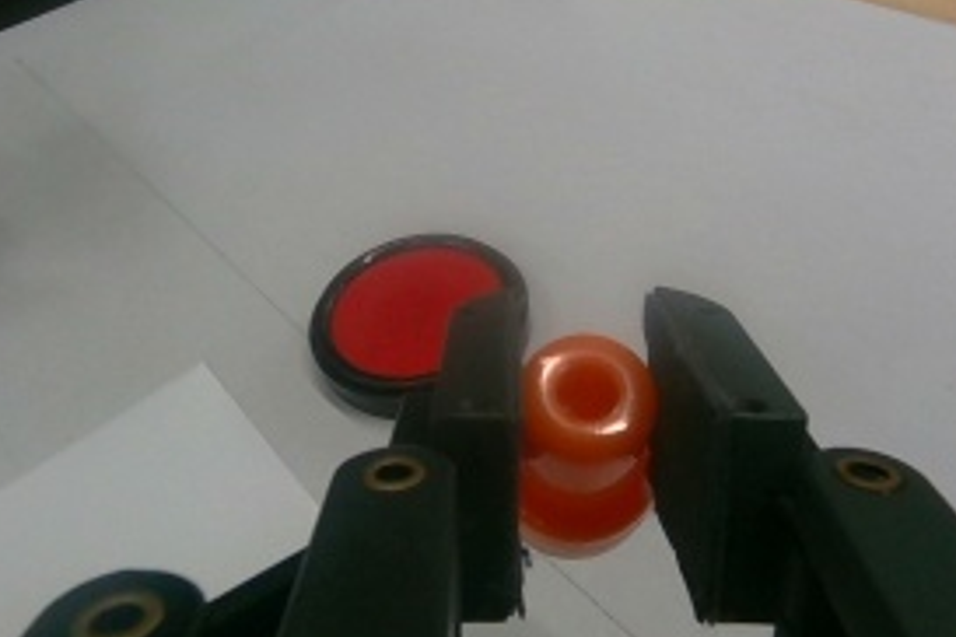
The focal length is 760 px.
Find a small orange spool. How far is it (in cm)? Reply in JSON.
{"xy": [586, 379], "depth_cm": 9.2}
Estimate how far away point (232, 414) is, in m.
0.235
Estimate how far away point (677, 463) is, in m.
0.083
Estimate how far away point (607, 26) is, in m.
0.373
